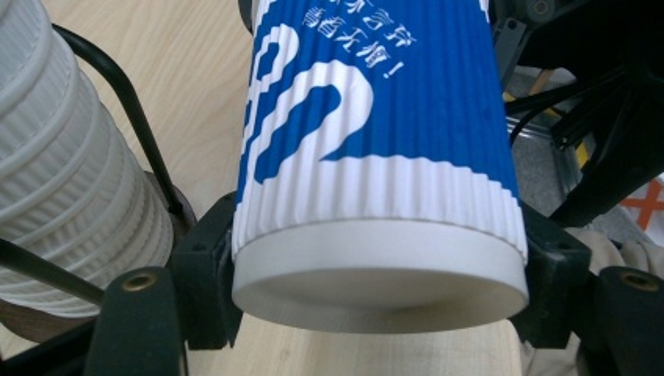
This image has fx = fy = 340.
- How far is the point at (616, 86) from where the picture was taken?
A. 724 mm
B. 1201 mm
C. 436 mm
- B.
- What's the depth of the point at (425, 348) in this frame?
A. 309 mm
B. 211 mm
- B.
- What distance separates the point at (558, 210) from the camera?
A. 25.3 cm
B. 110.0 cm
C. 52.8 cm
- C.
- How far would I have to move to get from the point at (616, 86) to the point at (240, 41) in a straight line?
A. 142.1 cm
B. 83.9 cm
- A.
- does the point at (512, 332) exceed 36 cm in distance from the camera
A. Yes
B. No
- B.
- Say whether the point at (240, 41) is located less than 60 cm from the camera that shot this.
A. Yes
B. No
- A.
